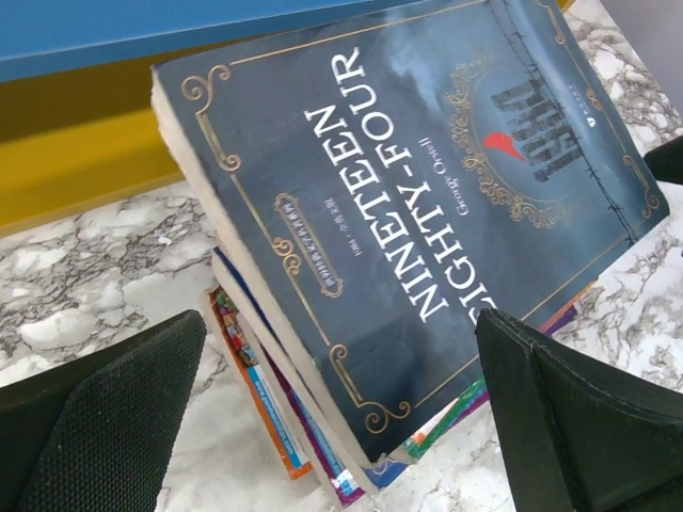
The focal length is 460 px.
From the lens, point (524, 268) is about 190 millimeters away.
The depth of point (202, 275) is 325 millimeters.
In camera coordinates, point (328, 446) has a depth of 263 millimeters.
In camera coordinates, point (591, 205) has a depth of 215 millimeters.
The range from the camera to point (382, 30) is 185 millimeters.
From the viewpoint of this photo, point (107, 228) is 317 millimeters away.
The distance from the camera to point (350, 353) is 155 millimeters.
